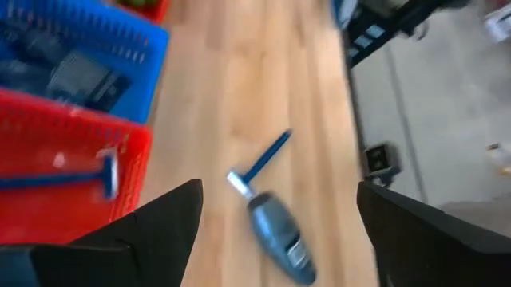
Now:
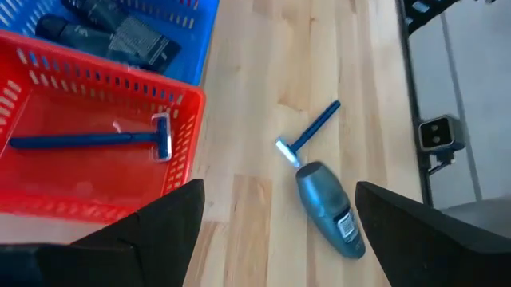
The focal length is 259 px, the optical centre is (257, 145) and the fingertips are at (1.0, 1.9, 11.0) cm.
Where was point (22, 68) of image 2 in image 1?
out of view
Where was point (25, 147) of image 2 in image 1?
out of view
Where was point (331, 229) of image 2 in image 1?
[283, 258]
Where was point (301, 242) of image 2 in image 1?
[255, 273]
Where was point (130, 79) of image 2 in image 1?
[71, 120]
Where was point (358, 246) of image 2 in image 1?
[310, 272]
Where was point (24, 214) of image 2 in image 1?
out of view
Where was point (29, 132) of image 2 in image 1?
out of view
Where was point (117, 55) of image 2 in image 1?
[58, 94]
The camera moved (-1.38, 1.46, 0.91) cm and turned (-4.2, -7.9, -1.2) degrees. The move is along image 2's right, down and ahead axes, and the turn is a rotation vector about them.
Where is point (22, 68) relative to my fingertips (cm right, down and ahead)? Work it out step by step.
In image 1: out of view, so can't triangulate
Estimated depth ≈ 19.6 cm
Right of the camera ≈ -18.0 cm
Down from the camera ≈ -6.0 cm
From the fingertips = (right, down, depth) - fingertips = (-18.0, -6.0, 19.6) - (1.0, 1.9, 11.0) = (-19.0, -7.9, 8.6) cm
Between the fingers? no
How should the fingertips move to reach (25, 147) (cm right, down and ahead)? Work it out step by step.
In image 1: out of view, so can't triangulate
Estimated depth ≈ 19.6 cm
Right of the camera ≈ -17.8 cm
Down from the camera ≈ 0.1 cm
From the fingertips = (right, down, depth) - fingertips = (-17.8, 0.1, 19.6) - (1.0, 1.9, 11.0) = (-18.8, -1.8, 8.6) cm
Between the fingers? no
